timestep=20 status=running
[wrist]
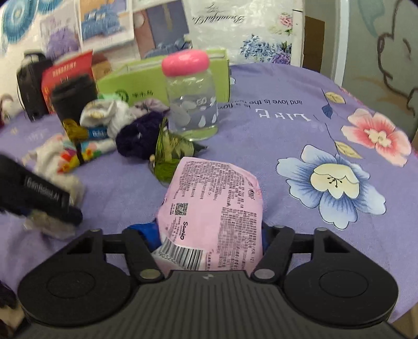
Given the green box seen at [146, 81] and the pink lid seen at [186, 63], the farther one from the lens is the green box.
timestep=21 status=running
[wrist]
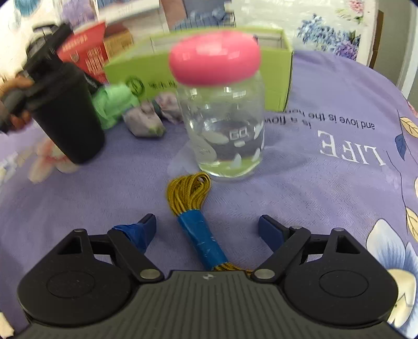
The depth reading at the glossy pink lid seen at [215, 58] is 10.1 centimeters.
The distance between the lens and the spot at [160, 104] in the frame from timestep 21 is 24.1 centimeters.
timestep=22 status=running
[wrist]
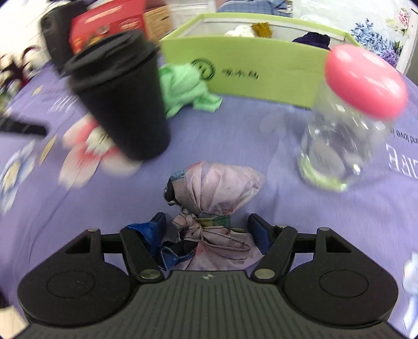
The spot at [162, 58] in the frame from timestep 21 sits 22.6 centimeters from the camera.
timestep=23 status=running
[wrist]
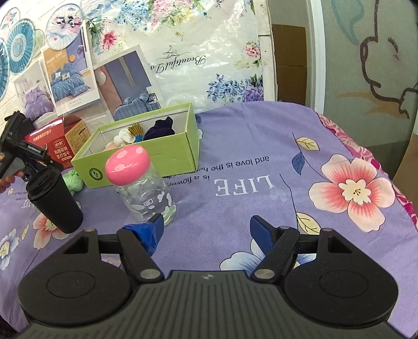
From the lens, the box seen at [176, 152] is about 35.6 centimeters away.
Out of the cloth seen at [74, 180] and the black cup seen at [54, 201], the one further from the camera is the cloth.
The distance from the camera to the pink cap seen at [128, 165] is 23.0 centimeters.
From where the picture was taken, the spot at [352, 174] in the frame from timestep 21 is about 17.1 centimeters away.
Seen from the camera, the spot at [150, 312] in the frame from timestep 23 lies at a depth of 3.9 centimeters.
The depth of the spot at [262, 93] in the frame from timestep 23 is 53.4 centimeters.
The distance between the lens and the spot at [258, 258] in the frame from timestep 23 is 22.5 centimeters.
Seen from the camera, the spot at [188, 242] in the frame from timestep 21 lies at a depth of 14.9 centimeters.
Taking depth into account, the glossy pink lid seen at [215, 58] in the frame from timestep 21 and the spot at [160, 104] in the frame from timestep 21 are 15.7 centimeters apart.
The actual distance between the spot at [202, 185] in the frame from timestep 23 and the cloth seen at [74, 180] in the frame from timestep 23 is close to 30.5 centimeters.
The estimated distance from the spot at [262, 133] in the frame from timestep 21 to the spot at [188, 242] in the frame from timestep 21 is 11.1 centimeters.
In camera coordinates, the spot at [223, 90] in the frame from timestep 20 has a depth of 35.7 centimeters.
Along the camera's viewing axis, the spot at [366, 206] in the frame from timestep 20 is 15.3 centimeters out.
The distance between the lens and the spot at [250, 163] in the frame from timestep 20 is 22.7 centimeters.
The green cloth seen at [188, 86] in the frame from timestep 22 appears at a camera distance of 21.9 centimeters.
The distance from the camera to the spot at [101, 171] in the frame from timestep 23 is 38.4 centimeters.
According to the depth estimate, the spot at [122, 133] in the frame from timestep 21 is 26.1 centimeters from the camera.
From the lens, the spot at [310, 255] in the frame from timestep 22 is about 12.1 centimeters away.
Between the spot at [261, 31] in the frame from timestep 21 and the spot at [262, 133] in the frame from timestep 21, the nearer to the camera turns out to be the spot at [262, 133] in the frame from timestep 21.
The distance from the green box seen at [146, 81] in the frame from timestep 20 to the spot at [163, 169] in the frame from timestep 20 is 22.9 centimeters.
